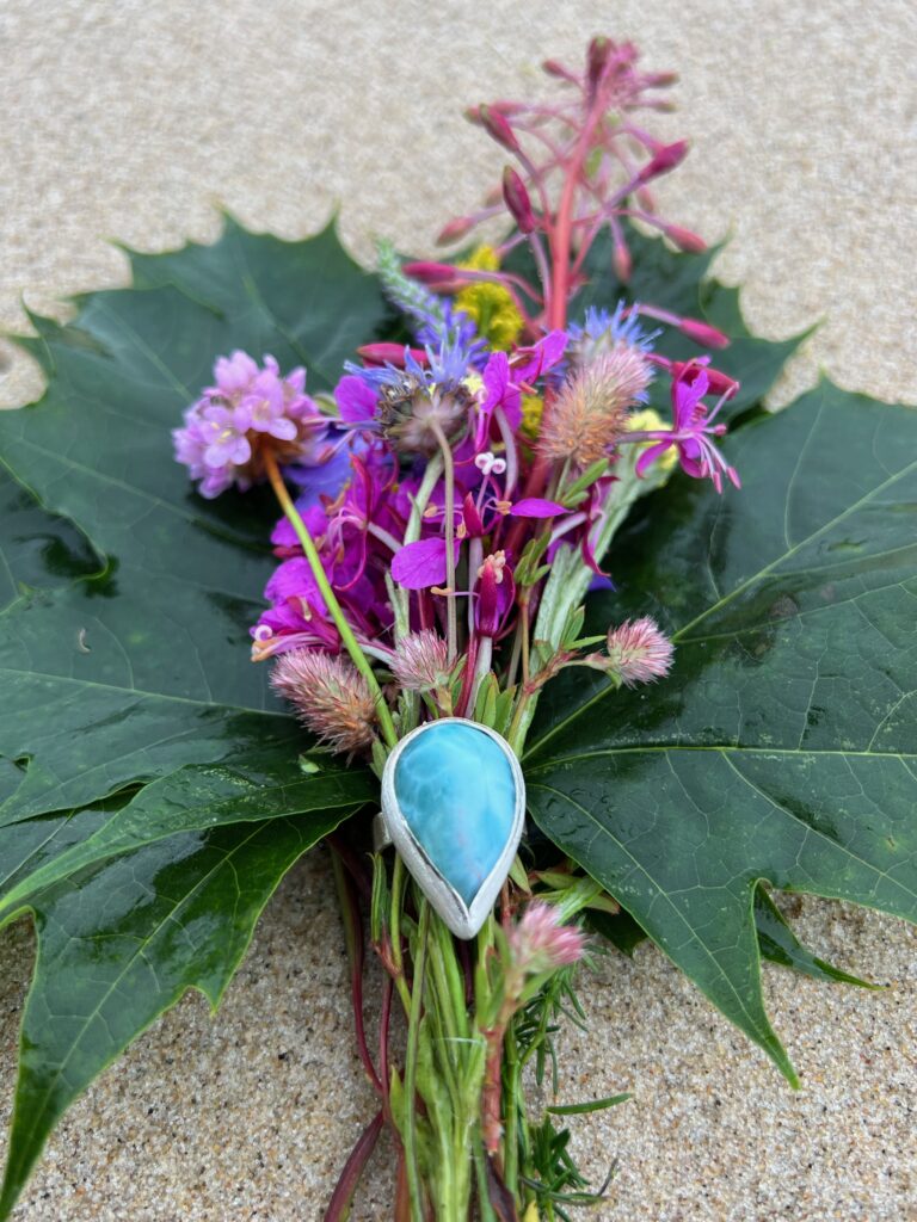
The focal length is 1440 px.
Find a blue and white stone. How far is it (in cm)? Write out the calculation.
Location: (456, 815)
Opposite edges: (447, 717), (466, 937)
Size in the image = sqrt((466 - 447)^2 + (937 - 717)^2) = 221 px
True size: about 2.7 cm
Distance = focal length * true size / size in the image = 1440 * 2.7 / 221 = 17.6 cm
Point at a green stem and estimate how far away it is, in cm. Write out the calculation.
Location: (330, 597)
Opposite edges: (266, 452), (397, 741)
Size in the image = sqrt((397 - 266)^2 + (741 - 452)^2) = 317 px
True size: about 4.1 cm
Distance = focal length * true size / size in the image = 1440 * 4.1 / 317 = 18.6 cm
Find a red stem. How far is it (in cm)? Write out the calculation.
Location: (355, 967)
Opposite edges: (338, 855), (379, 1093)
Size in the image = sqrt((379 - 338)^2 + (1093 - 855)^2) = 242 px
True size: about 3.4 cm
Distance = focal length * true size / size in the image = 1440 * 3.4 / 242 = 20.2 cm
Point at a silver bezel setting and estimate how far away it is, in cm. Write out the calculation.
Location: (425, 866)
Opposite edges: (436, 722), (465, 939)
Size in the image = sqrt((465 - 436)^2 + (939 - 722)^2) = 219 px
True size: about 2.6 cm
Distance = focal length * true size / size in the image = 1440 * 2.6 / 219 = 17.1 cm
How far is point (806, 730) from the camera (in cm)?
18.8
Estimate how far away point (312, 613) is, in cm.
19.0
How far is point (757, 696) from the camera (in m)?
0.191
